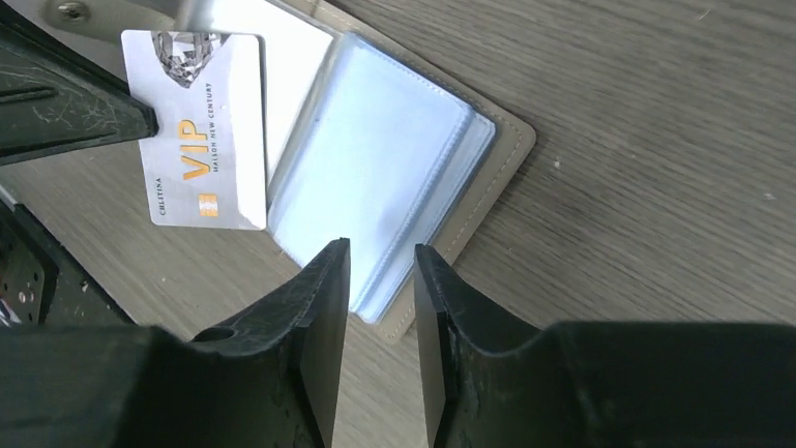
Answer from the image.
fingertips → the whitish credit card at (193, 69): 10.7 cm
